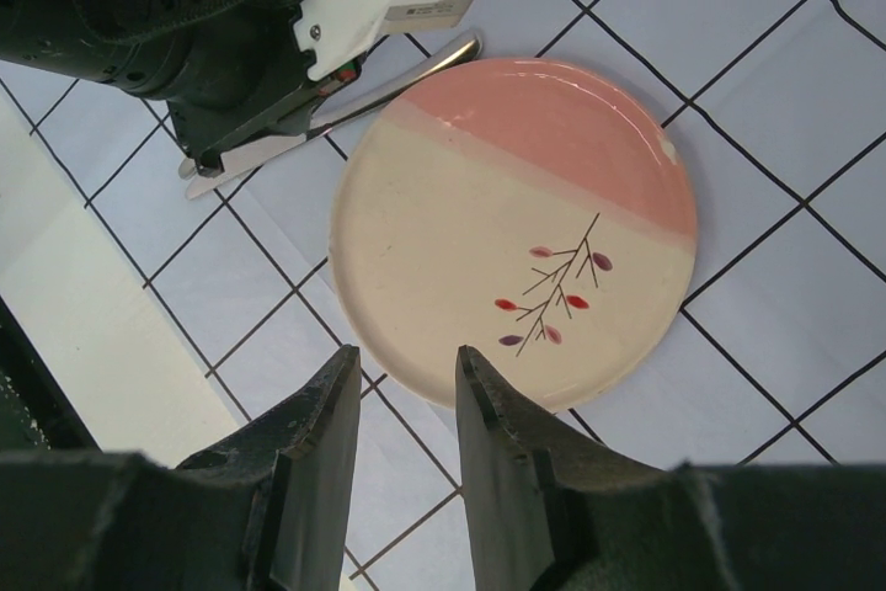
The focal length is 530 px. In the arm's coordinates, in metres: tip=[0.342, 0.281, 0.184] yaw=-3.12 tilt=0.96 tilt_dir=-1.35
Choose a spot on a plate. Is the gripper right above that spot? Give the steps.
Plate: at (512, 230)
Going straight down, the gripper lands at: (488, 335)
Gap right in the image ≈ 0.015 m
Gap up in the image ≈ 0.062 m
Image right, in the arm's axes = (cos(yaw), sin(yaw)) = (cos(-3.12), sin(-3.12)) = (-1.000, -0.022)
Image up, in the arm's axes = (-sin(yaw), cos(yaw)) = (0.022, -1.000)
Move = gap right * image right + gap up * image up = 0.015 * (-1.000, -0.022) + 0.062 * (0.022, -1.000) = (-0.014, -0.062) m
Target = tip + move = (0.342, 0.281) + (-0.014, -0.062) = (0.328, 0.219) m
Distance to move = sqrt((-0.014)^2 + (-0.062)^2) = 0.064 m
Lined up (within 0.02 m)? 0.064 >= 0.02, so no
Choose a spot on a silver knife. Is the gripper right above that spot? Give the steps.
Silver knife: at (462, 49)
Going straight down, the gripper lands at: (488, 335)
Gap right in the image ≈ -0.015 m
Gap up in the image ≈ 0.176 m
Image right, in the arm's axes = (cos(yaw), sin(yaw)) = (cos(-3.12), sin(-3.12)) = (-1.000, -0.022)
Image up, in the arm's axes = (-sin(yaw), cos(yaw)) = (0.022, -1.000)
Move = gap right * image right + gap up * image up = -0.015 * (-1.000, -0.022) + 0.176 * (0.022, -1.000) = (0.019, -0.176) m
Target = tip + move = (0.342, 0.281) + (0.019, -0.176) = (0.361, 0.105) m
Distance to move = sqrt(0.019^2 + (-0.176)^2) = 0.177 m
Lined up (within 0.02 m)? 0.177 >= 0.02, so no
